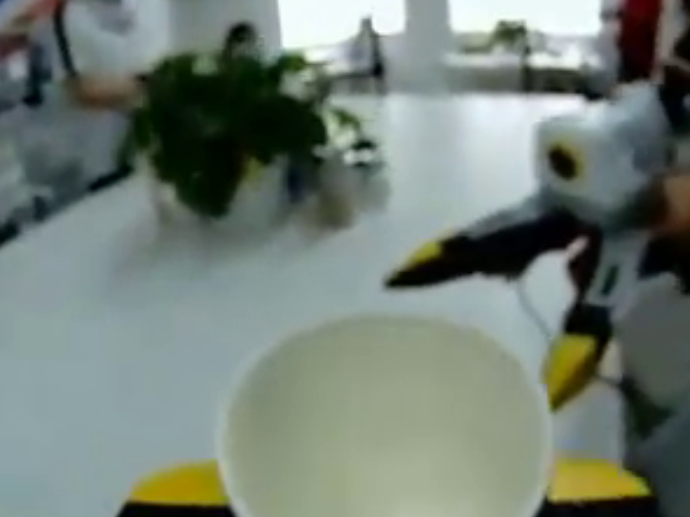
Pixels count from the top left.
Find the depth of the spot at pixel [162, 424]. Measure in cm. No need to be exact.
approx. 44 centimeters
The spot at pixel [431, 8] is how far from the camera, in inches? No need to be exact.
approx. 188 inches
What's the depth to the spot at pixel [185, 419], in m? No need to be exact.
approx. 0.44 meters
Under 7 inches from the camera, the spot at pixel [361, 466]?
yes
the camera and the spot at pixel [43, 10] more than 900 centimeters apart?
no
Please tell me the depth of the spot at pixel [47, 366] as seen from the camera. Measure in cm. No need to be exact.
approx. 54 centimeters
